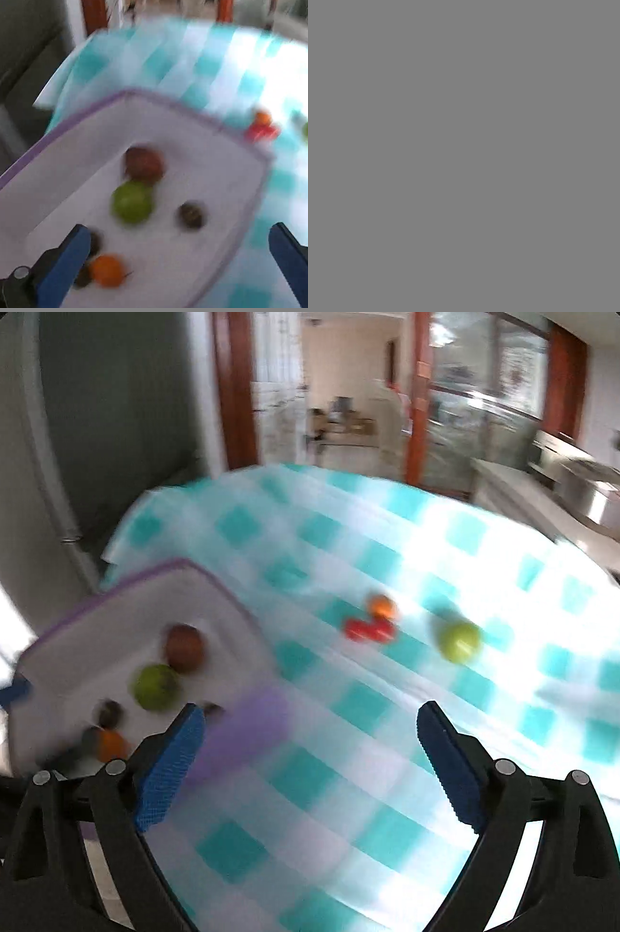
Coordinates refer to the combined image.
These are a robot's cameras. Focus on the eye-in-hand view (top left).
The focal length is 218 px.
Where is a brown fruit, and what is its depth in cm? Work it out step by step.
Pixel: (144, 162)
Opposite edges: (124, 160), (165, 170)
Span in pixels = sqrt((165 - 124)**2 + (170 - 160)**2) = 42 px
Real span ~ 6.6 cm
Depth = focal length * real span / span in pixels = 218 * 6.6 / 42 = 34.3 cm
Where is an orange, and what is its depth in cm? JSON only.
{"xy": [107, 270], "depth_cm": 23.5}
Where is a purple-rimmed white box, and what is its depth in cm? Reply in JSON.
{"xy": [57, 180], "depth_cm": 30.0}
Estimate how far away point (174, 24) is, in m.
0.46
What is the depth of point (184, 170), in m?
0.38
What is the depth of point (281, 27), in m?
0.90
